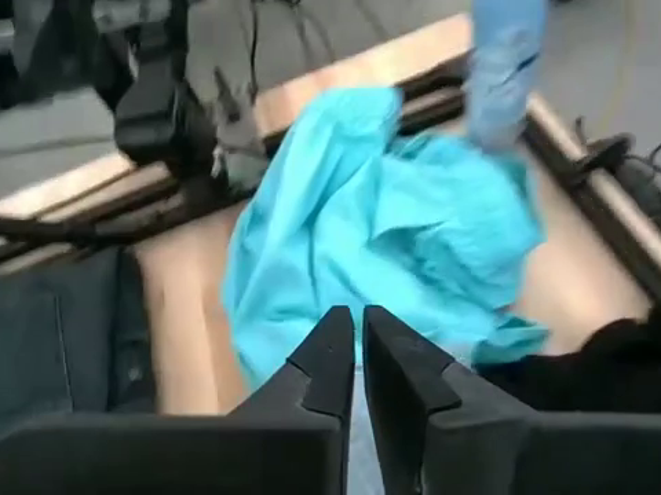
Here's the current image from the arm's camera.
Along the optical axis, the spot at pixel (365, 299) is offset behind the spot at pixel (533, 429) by 32.7 cm.
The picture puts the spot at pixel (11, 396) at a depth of 38.3 cm.
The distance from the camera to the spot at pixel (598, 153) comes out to 43.8 cm.
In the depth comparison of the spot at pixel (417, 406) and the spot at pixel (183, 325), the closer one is the spot at pixel (417, 406).
